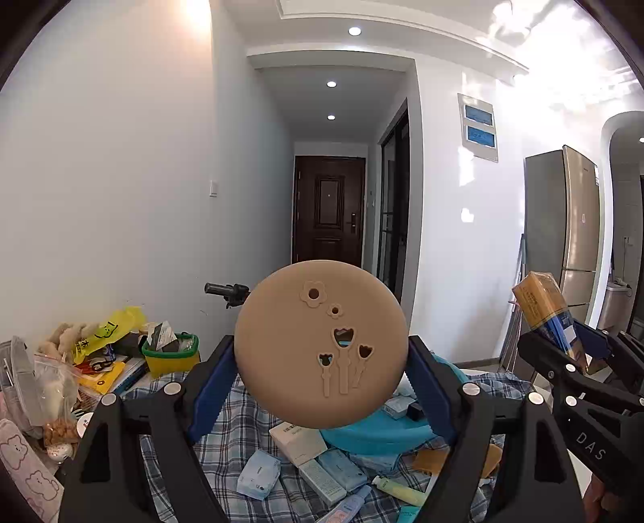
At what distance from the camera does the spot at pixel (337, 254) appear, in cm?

431.0cm.

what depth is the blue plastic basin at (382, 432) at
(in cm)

24.8cm.

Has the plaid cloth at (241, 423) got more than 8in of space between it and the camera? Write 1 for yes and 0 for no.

1

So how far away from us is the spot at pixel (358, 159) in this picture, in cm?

395.4cm.

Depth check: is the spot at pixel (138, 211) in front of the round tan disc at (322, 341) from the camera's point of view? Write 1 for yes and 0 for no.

0

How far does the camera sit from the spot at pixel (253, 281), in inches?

87.9in.

